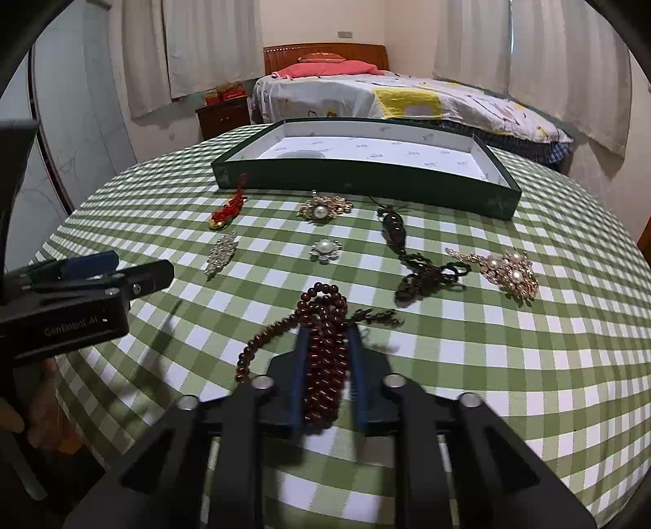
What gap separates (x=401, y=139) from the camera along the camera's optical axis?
351mm

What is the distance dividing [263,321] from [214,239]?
10.1cm

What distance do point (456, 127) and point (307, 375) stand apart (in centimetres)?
78.4

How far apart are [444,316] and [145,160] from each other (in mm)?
2851

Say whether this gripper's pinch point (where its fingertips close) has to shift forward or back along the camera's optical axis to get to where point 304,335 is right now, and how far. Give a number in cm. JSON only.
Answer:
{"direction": "back", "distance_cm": 1.8}

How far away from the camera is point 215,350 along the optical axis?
0.127 metres

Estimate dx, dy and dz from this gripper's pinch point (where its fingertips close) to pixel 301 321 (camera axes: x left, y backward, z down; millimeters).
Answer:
(16, -4, -10)

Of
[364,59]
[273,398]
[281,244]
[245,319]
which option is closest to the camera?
[273,398]

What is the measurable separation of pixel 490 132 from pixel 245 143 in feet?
2.693

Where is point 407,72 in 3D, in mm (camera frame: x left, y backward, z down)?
(-806, -1855, -2055)

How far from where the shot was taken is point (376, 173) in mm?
208

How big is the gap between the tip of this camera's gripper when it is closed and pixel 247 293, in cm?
6.4

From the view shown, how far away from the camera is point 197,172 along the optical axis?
1.066ft

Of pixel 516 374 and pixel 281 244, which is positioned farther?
pixel 281 244

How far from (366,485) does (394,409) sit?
4.8 centimetres

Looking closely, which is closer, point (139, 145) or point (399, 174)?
point (399, 174)

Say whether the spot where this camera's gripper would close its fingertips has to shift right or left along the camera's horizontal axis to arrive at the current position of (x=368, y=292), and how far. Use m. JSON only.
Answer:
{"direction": "right", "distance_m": 0.023}

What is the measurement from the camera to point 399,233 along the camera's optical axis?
173 millimetres

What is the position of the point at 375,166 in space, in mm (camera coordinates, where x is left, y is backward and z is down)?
(-41, -202, -93)

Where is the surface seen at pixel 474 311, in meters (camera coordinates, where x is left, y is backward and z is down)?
(-0.090, -0.134, 0.024)

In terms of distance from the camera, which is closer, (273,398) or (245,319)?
(273,398)

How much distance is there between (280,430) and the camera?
0.065 meters

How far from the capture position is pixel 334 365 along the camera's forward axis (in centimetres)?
11.2

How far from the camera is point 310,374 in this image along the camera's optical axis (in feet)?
0.347

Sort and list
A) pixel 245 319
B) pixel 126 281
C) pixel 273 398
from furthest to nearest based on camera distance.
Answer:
pixel 245 319 → pixel 126 281 → pixel 273 398

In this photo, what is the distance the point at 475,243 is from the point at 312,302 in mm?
139

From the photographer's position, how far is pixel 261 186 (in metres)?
0.252
